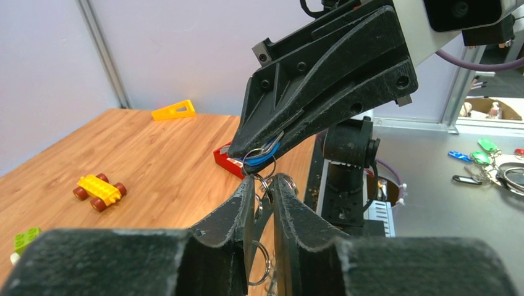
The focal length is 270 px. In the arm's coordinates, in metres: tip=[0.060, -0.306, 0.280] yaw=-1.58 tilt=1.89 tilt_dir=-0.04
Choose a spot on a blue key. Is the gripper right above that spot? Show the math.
Blue key: at (267, 152)
Spot straight below the gripper: (264, 181)
Error right in the picture ~ 0.003 m
Error up in the picture ~ 0.004 m
Picture right, in the arm's axes = (cos(yaw), sin(yaw)) = (cos(-1.58), sin(-1.58)) = (-0.009, -1.000)
Picture up, in the arm's axes = (-sin(yaw), cos(yaw)) = (1.000, -0.009)
Move = error right * picture right + error up * picture up = 0.003 * (-0.009, -1.000) + 0.004 * (1.000, -0.009) = (0.004, -0.003) m
Goal = tip + move = (0.060, -0.306) + (0.004, -0.003) = (0.064, -0.309) m
Distance to move = sqrt(0.004**2 + (-0.003)**2) = 0.005 m
Lined up (within 0.02 m)? 0.005 < 0.02, so yes
